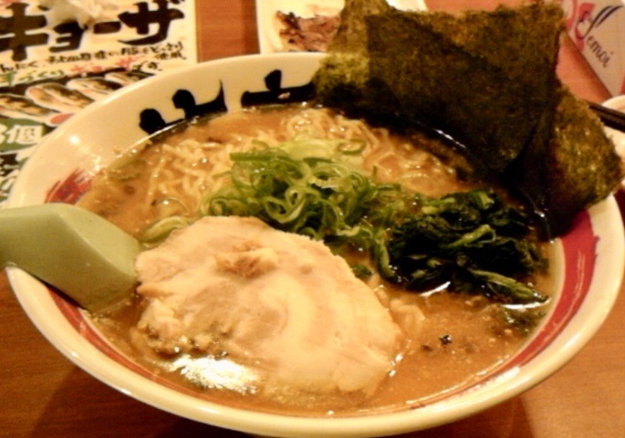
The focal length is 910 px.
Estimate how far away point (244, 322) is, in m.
0.296
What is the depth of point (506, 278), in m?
0.320
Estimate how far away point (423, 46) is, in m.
0.378
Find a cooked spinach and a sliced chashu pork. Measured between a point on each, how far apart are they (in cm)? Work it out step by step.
Cooked spinach: pixel (465, 247), depth ≈ 32.3 cm
Sliced chashu pork: pixel (265, 305), depth ≈ 29.9 cm
Gap across the image ≈ 7.2 cm
Depth gap = 32.3 - 29.9 = 2.4 cm
Distance = √(gap across the image² + depth gap²) = √(7.2² + 2.4²) = 7.6 cm
